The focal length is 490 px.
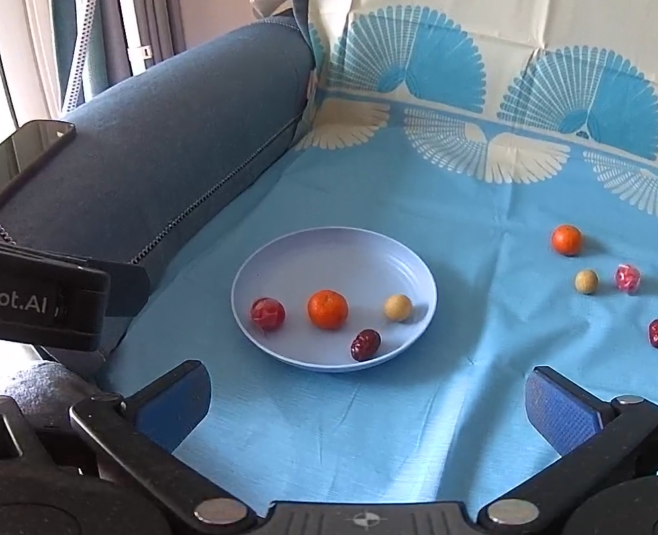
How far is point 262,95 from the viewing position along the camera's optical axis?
2.232 ft

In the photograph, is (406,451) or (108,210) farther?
(108,210)

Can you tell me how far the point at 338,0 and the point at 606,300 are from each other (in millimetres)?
620

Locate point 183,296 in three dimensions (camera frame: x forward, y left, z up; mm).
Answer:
(491, 148, -30)

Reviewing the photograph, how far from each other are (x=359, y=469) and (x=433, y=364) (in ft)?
0.404

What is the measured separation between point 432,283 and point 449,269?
6.6 centimetres

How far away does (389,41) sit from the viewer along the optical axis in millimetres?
741

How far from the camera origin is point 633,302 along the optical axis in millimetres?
472

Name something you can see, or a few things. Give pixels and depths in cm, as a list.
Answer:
- pale blue plate [307, 252]: 54.2 cm

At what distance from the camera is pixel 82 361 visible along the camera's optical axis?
0.396 m

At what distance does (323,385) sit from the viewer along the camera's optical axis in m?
0.423

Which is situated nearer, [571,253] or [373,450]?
[373,450]

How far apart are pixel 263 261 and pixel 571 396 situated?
43.9 cm

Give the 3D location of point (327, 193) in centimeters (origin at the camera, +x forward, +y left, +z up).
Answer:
(64.9, 0.3, 9.7)

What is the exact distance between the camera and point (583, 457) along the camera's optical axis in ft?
0.224

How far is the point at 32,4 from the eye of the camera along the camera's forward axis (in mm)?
916

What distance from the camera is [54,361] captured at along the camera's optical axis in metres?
0.386

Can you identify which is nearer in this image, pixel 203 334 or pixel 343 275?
pixel 203 334
